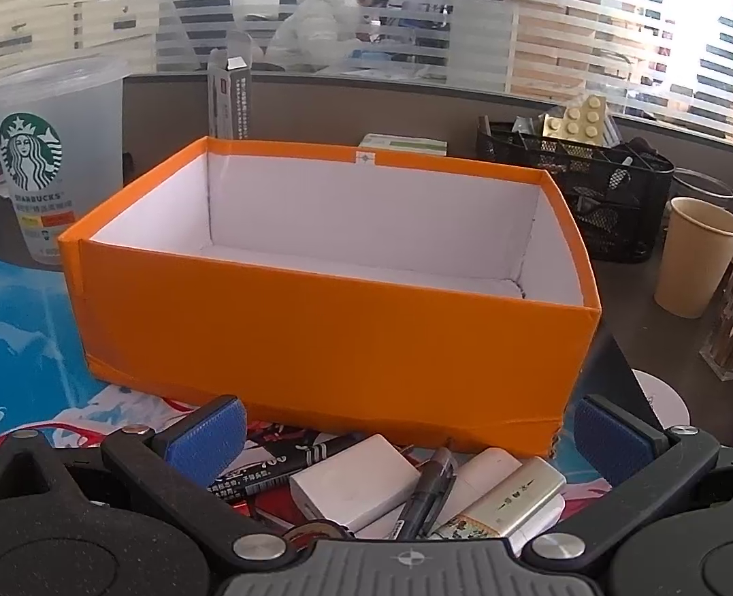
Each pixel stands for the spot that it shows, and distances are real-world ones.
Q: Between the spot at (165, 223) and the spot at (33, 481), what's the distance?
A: 32 centimetres.
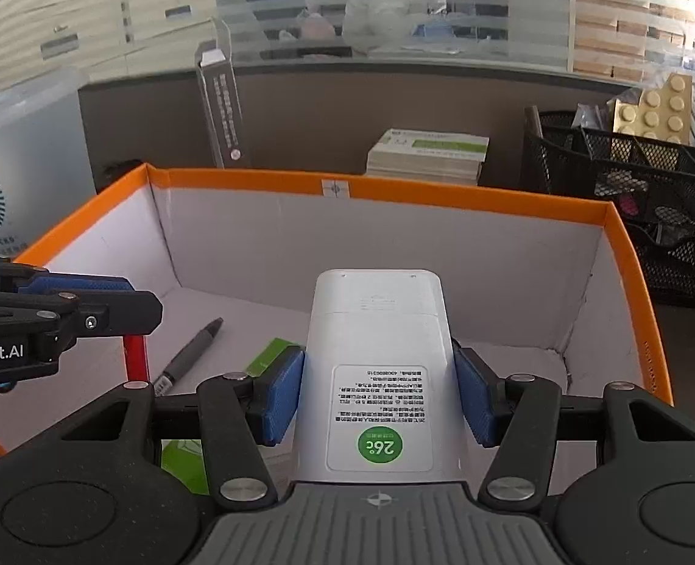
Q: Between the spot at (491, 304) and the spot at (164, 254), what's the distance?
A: 23 centimetres.
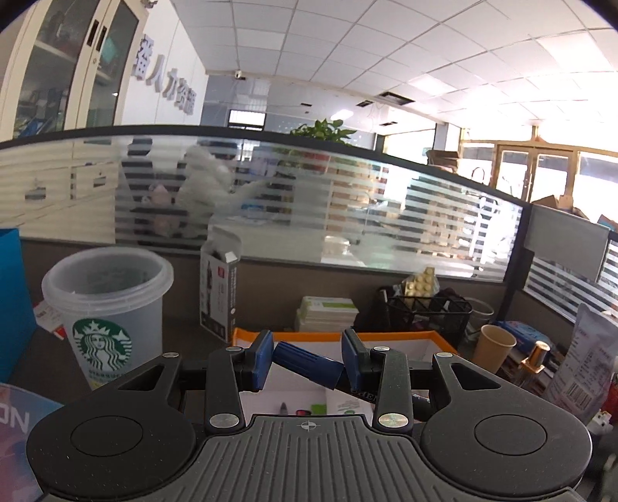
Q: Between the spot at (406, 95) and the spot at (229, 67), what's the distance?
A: 285 centimetres.
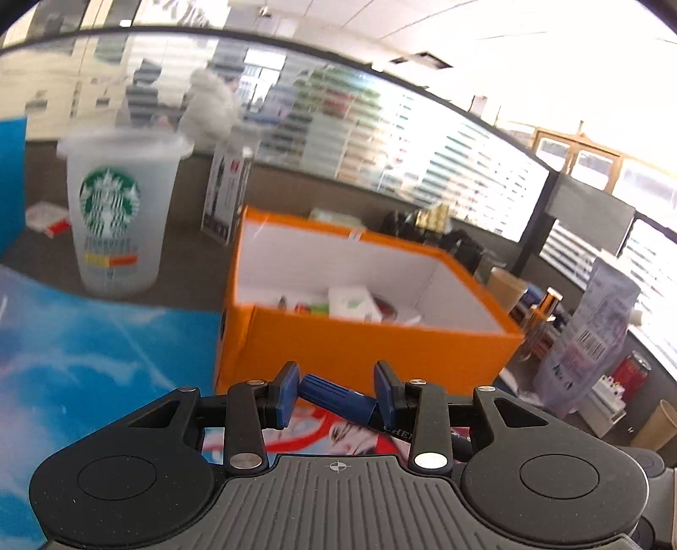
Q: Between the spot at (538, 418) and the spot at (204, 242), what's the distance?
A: 49 centimetres.
